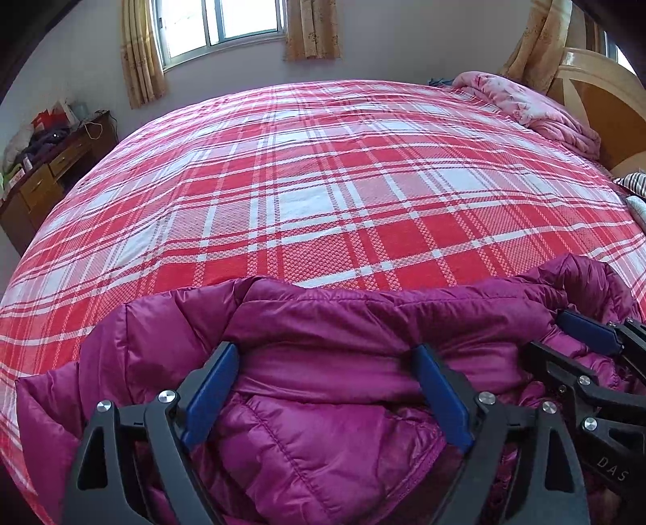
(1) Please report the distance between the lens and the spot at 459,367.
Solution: 9.9 cm
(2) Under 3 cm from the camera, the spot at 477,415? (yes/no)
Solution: no
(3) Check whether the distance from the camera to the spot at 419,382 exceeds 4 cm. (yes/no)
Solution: yes
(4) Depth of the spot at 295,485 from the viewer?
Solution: 6.1 cm
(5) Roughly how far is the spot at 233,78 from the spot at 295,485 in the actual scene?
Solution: 199.5 cm
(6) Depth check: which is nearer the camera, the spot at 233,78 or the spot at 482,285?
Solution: the spot at 482,285
